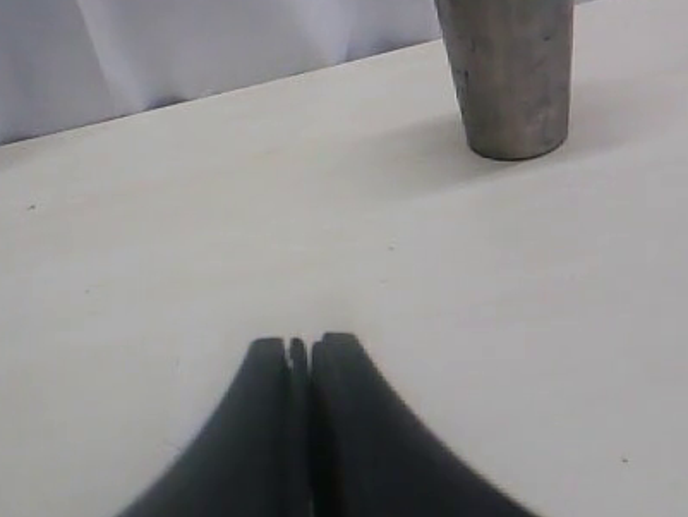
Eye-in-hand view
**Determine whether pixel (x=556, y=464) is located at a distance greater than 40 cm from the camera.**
No.

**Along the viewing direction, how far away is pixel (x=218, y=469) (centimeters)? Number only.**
8.1

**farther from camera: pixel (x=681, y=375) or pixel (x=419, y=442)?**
pixel (x=681, y=375)

